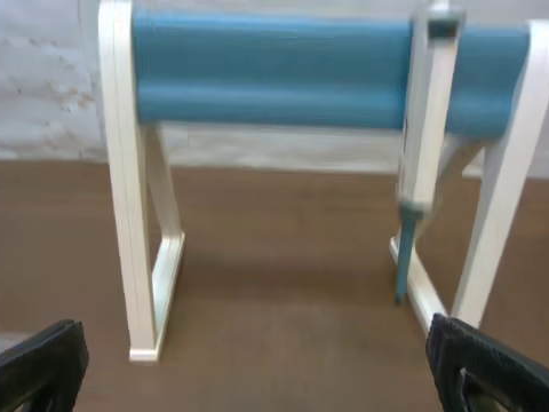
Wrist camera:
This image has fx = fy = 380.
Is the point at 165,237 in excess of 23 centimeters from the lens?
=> yes
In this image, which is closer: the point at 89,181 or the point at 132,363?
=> the point at 132,363
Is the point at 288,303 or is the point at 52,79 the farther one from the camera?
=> the point at 52,79
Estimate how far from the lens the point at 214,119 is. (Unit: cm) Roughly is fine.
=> 26 centimeters
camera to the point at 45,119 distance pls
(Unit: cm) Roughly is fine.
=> 56 centimeters
